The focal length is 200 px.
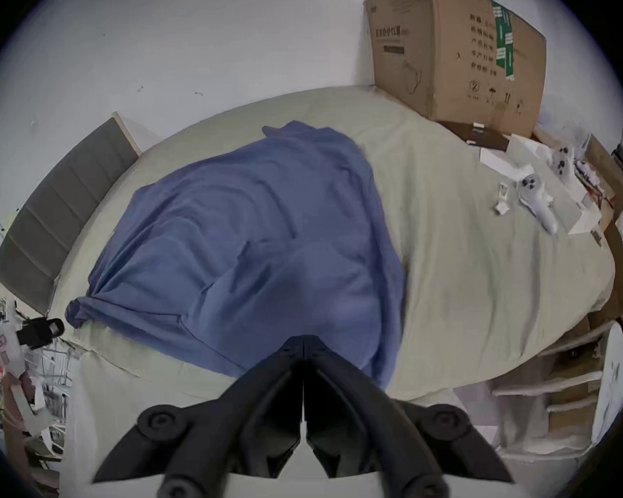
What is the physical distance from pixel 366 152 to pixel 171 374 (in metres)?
0.478

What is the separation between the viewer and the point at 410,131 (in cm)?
41.1

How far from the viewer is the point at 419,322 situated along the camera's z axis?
0.176 metres

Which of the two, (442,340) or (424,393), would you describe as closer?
(424,393)

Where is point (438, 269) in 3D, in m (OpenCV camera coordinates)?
(0.145, 0.022, 0.204)

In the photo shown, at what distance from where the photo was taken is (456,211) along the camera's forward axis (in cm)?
24.8

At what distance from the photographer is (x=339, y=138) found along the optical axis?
37.5 cm

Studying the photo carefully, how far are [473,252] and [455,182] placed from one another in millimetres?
146

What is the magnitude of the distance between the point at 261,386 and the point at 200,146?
750mm

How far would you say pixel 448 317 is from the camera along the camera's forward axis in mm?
172

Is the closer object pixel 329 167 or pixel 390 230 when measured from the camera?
pixel 390 230

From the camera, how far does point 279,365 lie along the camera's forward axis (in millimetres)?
76

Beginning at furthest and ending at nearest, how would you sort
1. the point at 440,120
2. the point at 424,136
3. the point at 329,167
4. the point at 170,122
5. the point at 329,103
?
1. the point at 170,122
2. the point at 329,103
3. the point at 440,120
4. the point at 424,136
5. the point at 329,167

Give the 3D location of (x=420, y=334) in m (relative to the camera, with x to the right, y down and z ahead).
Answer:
(0.107, 0.082, 0.169)

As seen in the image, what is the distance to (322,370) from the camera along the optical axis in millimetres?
73

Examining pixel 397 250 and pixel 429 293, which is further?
pixel 397 250

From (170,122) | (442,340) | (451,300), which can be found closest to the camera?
(442,340)

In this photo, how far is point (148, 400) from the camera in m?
0.152

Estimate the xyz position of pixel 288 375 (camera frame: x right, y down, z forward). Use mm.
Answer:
(-9, 52, 72)

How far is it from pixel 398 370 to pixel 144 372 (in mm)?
310

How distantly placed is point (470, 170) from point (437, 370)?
366 mm

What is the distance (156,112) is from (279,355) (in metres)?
1.437

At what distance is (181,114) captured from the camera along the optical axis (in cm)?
85.1
